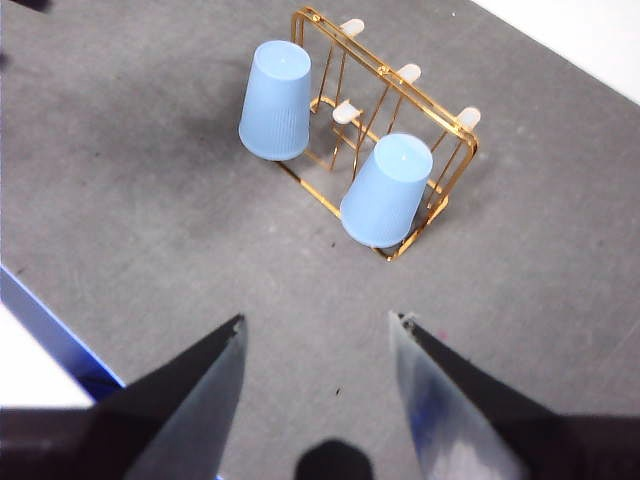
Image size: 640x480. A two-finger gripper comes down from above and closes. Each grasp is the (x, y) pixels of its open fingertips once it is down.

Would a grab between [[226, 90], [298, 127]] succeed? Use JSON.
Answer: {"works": false, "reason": "slips"}

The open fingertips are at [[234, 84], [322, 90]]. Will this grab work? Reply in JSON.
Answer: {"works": true}

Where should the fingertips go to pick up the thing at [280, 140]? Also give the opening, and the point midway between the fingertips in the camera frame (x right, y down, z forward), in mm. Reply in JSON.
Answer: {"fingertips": [[237, 84], [319, 94]], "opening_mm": 82, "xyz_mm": [-49, -150, 455]}

